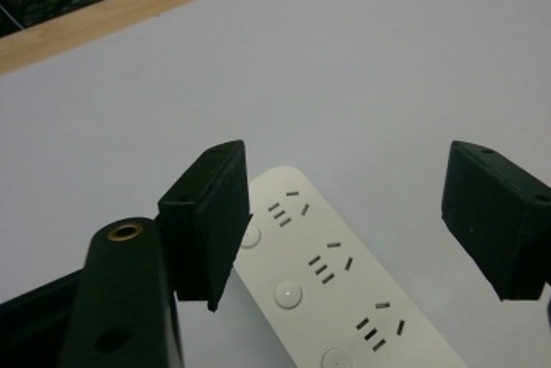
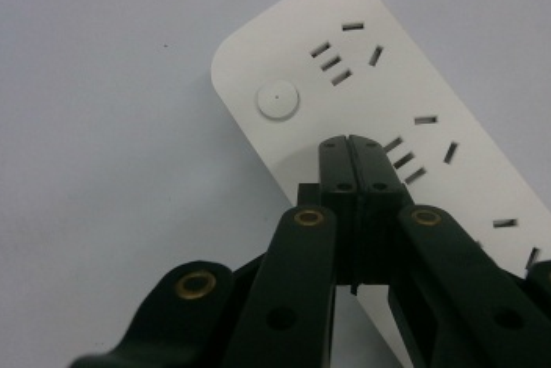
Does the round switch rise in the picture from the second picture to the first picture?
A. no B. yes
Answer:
A. no
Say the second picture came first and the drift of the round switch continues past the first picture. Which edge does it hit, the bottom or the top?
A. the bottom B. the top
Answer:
A. the bottom
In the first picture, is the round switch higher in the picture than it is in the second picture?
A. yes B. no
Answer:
B. no
